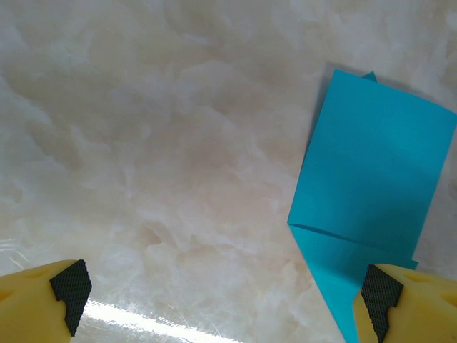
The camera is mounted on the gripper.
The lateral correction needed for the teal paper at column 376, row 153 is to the right.
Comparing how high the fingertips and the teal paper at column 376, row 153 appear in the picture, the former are lower.
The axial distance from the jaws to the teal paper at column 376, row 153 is 11cm.
